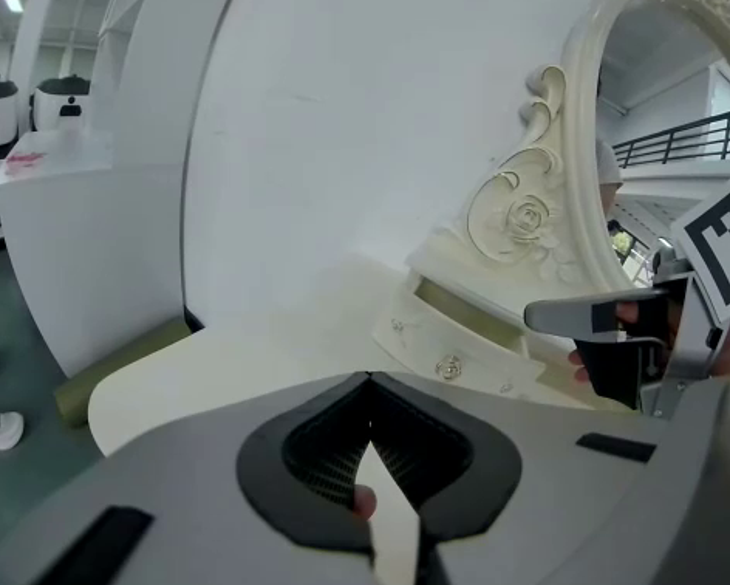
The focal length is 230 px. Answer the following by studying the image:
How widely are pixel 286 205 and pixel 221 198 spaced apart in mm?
259

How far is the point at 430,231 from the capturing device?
1.255 ft

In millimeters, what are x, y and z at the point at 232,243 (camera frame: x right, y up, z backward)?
(-385, 134, -615)

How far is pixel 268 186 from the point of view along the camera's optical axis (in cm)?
49.2

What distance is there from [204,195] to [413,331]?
0.745 meters

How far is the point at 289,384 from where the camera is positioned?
0.617 ft

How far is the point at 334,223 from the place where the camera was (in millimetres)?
456

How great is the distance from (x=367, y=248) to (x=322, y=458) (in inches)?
15.74

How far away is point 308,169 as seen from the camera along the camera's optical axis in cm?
43.5

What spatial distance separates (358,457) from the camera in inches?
3.87

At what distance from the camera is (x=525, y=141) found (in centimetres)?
24.9

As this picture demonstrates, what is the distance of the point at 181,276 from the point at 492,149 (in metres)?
1.104

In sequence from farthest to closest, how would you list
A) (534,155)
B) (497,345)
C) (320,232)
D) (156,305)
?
1. (156,305)
2. (320,232)
3. (534,155)
4. (497,345)

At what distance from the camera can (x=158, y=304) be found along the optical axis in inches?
30.61

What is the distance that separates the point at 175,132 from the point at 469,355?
0.918 meters

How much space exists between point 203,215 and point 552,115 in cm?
89.6

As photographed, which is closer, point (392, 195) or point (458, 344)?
point (458, 344)

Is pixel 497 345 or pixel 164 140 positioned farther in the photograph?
pixel 164 140

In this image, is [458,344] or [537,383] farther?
[537,383]

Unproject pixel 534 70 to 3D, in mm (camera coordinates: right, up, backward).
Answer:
(250, 314, -201)

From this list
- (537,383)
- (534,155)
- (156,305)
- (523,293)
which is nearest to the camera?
(534,155)

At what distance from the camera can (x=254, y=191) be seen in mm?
514

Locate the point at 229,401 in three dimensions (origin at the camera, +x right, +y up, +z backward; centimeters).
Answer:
(-10.1, -8.5, -15.8)
